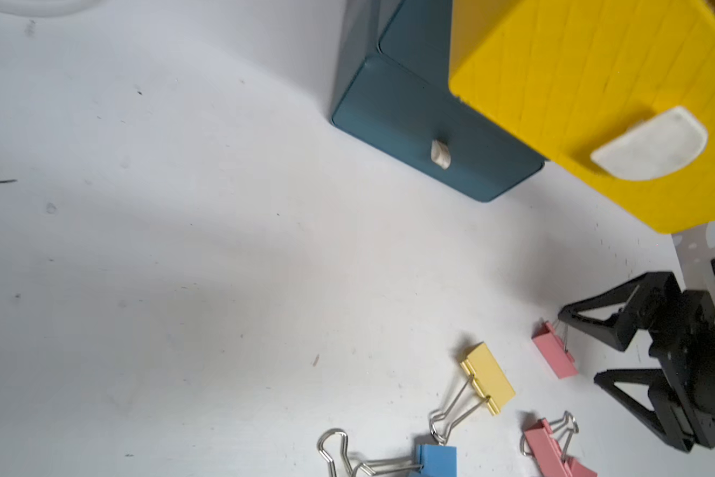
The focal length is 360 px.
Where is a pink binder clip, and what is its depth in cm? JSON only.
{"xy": [552, 345], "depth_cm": 36.8}
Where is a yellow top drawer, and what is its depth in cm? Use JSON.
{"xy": [580, 51], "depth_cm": 13.0}
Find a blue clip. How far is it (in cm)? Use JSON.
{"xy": [436, 458], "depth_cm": 25.9}
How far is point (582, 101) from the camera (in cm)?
14.8
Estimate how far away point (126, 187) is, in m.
0.218
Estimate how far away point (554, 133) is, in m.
0.164
